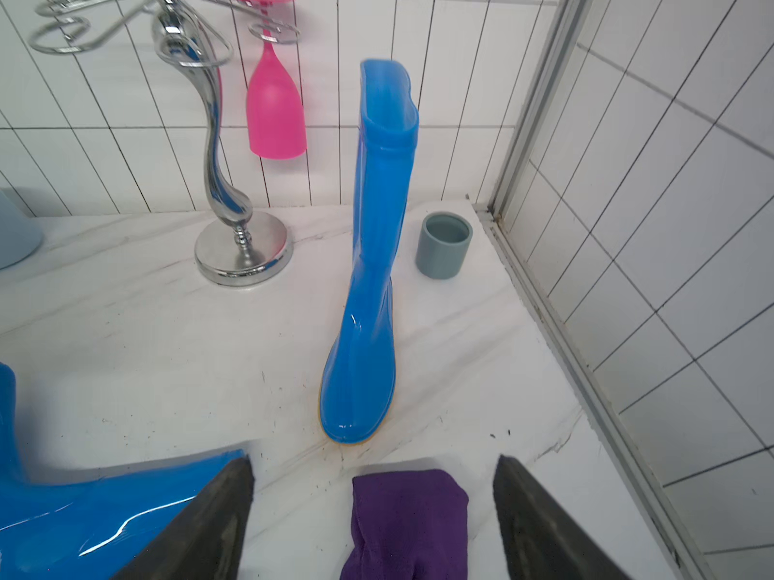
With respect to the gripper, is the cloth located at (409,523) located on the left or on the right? From what I can see, right.
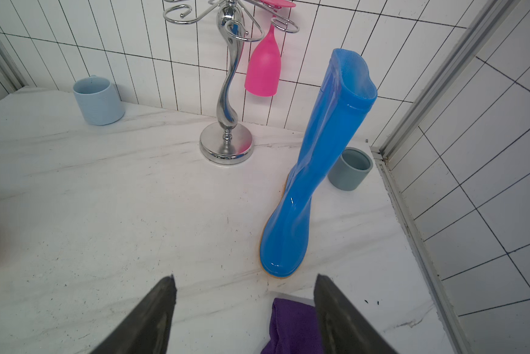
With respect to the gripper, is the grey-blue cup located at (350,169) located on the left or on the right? From what I can see, right.
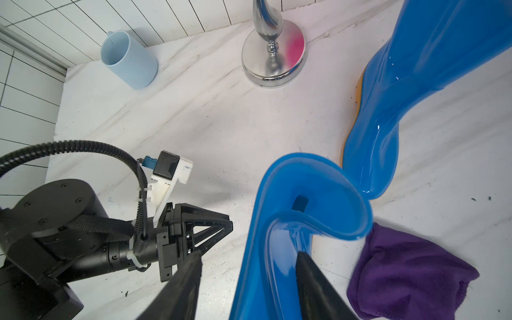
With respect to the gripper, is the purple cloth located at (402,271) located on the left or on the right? From what I can see, right.
